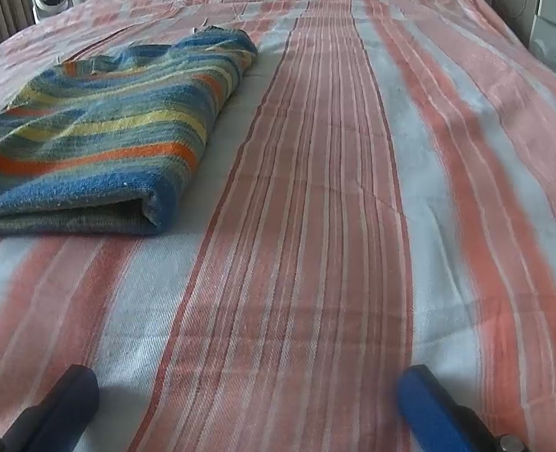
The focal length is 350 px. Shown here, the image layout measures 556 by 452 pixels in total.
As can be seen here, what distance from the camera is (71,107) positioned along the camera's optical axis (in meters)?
0.200

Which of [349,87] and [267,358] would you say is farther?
[349,87]

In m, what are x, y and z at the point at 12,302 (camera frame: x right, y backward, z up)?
(-0.103, -0.108, -0.027)

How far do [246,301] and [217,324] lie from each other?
1.2 centimetres

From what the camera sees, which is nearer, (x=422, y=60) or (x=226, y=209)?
(x=226, y=209)

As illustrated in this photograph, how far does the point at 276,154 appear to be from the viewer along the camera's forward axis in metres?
0.177

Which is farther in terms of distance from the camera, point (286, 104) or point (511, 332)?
point (286, 104)

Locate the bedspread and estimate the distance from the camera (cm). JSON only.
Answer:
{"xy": [328, 245], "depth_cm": 13.1}

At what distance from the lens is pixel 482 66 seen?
1.109ft

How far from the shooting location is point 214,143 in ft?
0.603

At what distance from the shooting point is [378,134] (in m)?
0.197

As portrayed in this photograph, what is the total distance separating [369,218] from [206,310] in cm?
7.6

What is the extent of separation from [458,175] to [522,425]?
0.130m

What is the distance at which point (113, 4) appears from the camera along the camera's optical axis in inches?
31.04

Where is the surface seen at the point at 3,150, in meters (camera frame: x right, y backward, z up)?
(-0.148, -0.149, 0.047)

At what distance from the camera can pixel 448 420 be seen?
6.8 cm

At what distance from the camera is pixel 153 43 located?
0.372 meters

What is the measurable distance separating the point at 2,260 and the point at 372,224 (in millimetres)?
163
